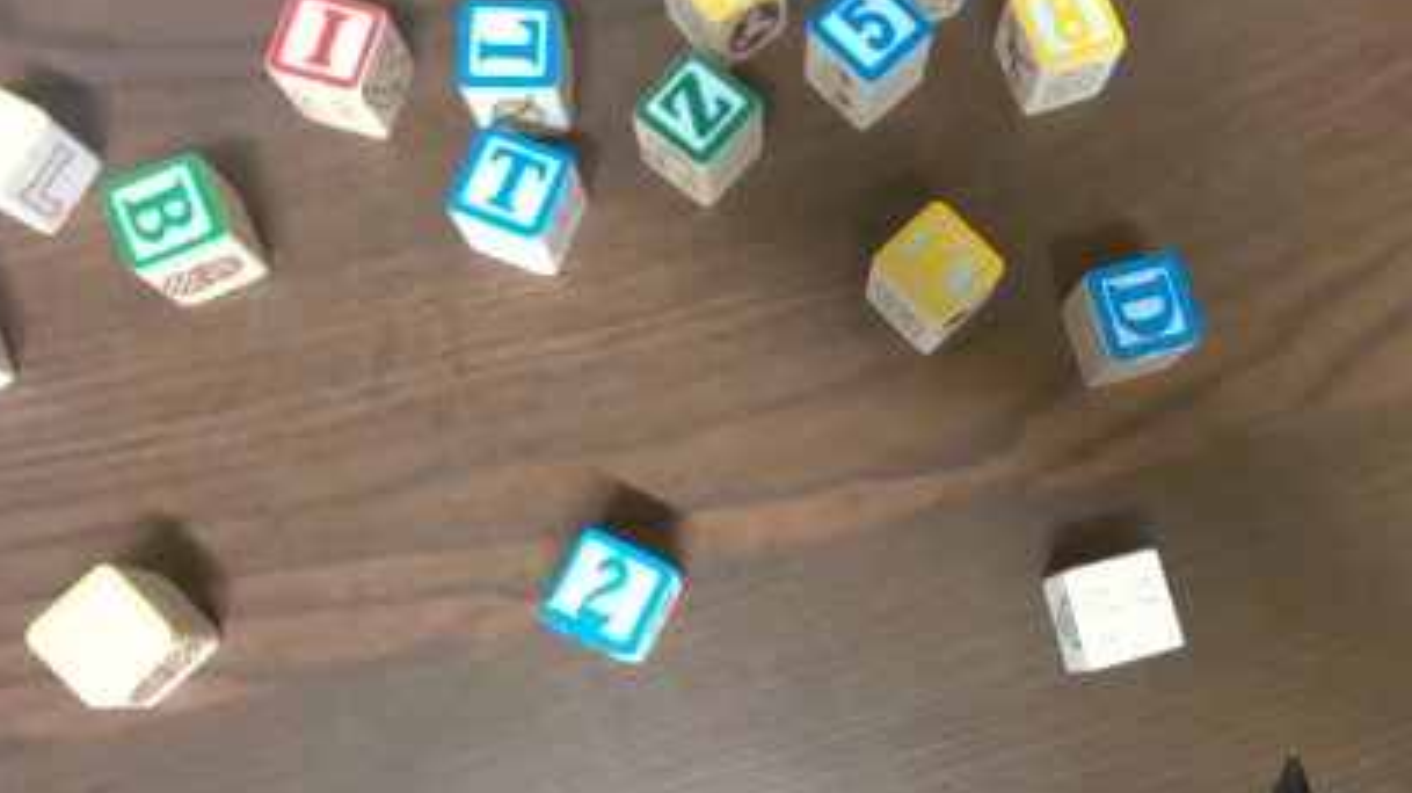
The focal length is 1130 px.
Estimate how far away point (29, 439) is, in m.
0.35
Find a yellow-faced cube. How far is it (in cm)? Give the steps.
Position in the image: (119, 638)
Opposite edges: (73, 588), (172, 686)
Apparent span = sqrt((172 - 73)**2 + (686 - 588)**2) = 139 px
Real span ~ 3.8 cm
Distance from the camera = focal length * real span / apparent span = 1130 * 3.8 / 139 = 30.9 cm
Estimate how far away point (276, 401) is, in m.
0.36
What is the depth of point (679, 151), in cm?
35.0
